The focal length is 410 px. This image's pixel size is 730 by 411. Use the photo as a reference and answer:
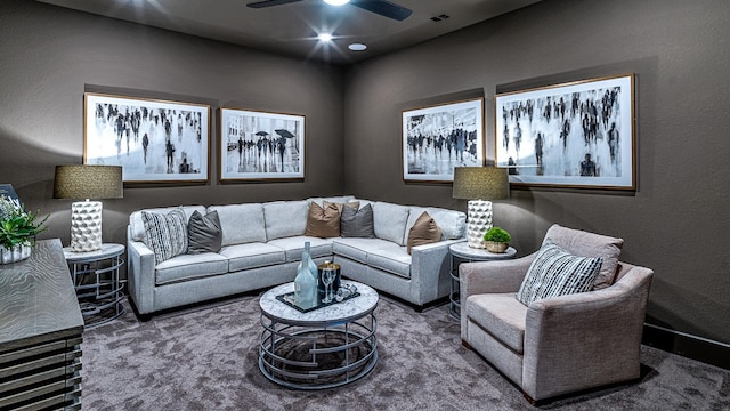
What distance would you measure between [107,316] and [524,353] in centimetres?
347

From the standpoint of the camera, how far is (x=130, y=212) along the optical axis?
432 cm

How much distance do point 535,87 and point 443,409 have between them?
9.64ft

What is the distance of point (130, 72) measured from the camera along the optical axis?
426cm

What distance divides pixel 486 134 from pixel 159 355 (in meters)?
3.55

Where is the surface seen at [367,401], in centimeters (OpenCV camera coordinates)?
(2, 113, 234)

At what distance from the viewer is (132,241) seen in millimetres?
3930

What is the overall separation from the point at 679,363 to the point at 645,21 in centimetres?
249

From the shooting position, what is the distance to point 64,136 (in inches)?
154

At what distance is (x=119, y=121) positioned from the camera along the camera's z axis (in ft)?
13.8

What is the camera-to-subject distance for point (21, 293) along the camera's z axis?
1.57 meters

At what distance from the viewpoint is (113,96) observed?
4.14 metres

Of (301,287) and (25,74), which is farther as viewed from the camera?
(25,74)

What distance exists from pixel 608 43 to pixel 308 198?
390 cm

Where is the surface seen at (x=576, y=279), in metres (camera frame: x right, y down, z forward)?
(1.26, 0.44, 2.42)

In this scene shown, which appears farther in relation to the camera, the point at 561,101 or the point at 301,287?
the point at 561,101

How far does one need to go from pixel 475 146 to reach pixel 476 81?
689mm

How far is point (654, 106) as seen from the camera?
304cm

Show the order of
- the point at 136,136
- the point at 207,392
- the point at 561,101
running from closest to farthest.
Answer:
the point at 207,392, the point at 561,101, the point at 136,136

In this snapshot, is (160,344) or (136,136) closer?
(160,344)

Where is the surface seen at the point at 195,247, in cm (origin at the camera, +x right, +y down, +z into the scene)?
(-169, 41, 404)

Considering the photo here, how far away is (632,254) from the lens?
3.21 m

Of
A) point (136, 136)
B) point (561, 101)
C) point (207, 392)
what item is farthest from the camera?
point (136, 136)
